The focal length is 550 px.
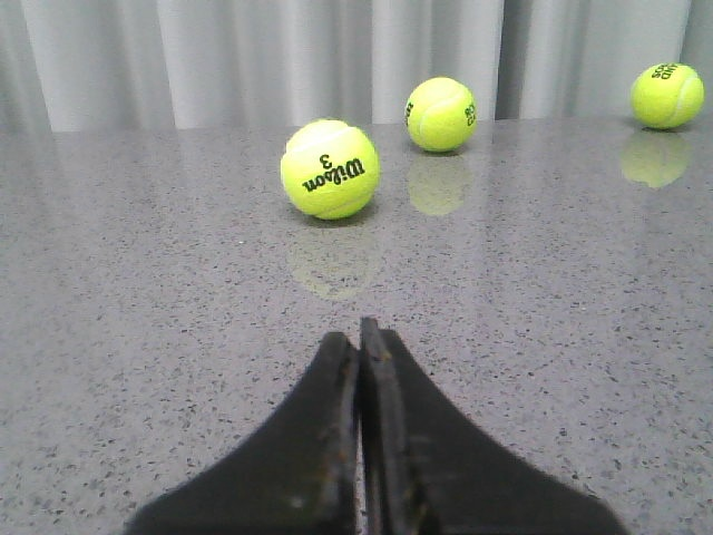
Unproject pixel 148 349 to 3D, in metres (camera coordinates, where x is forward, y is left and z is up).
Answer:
(0.253, 0.095, -0.048)

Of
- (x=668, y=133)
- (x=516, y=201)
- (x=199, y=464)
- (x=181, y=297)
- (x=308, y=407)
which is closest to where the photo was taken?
(x=308, y=407)

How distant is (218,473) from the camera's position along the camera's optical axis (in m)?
0.062

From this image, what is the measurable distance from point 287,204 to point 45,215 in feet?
0.591

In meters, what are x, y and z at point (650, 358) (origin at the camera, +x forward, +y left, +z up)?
(0.237, -0.125, -0.048)

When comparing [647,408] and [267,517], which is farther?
[647,408]

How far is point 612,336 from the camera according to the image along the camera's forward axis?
0.826 feet

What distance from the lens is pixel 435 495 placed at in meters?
0.057

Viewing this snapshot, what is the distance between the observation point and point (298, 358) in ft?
0.799

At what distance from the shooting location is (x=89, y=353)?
252 millimetres

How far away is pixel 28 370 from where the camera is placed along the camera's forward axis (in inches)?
9.54

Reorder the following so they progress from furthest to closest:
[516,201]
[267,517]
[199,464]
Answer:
[516,201] > [199,464] > [267,517]

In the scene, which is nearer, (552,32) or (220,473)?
(220,473)

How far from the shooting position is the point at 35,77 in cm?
62.9

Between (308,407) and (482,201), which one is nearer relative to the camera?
(308,407)

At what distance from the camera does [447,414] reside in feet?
0.259

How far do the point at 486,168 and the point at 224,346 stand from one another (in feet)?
1.010

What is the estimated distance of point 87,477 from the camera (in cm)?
18.8

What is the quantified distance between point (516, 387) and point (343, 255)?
144 mm

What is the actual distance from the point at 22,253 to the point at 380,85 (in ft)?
1.331

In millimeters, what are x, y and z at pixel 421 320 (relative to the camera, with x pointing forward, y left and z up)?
(268, -31, -37)

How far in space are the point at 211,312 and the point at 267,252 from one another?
7.2 centimetres

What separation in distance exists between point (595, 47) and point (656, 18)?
64 millimetres
